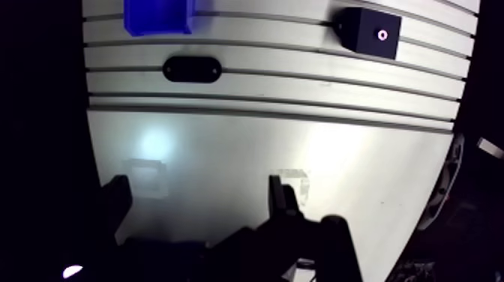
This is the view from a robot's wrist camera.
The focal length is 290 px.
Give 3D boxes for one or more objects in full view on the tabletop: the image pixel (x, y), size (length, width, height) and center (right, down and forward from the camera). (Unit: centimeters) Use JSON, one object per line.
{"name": "black oval plate", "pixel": [180, 69], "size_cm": [10.2, 4.1, 1.8], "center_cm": [-10.3, -12.4, 48.1]}

